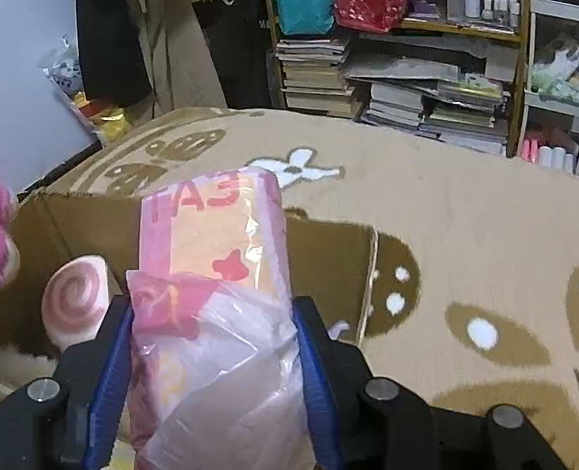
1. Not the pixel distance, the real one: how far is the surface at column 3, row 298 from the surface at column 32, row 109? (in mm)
1083
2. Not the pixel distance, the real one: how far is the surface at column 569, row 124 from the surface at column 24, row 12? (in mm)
1640
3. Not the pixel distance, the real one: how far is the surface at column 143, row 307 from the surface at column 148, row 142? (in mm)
533
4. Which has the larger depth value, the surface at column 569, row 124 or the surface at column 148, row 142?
surface at column 569, row 124
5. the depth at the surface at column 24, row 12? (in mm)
944
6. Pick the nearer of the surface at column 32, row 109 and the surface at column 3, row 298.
surface at column 3, row 298
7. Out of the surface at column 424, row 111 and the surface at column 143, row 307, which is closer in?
surface at column 143, row 307
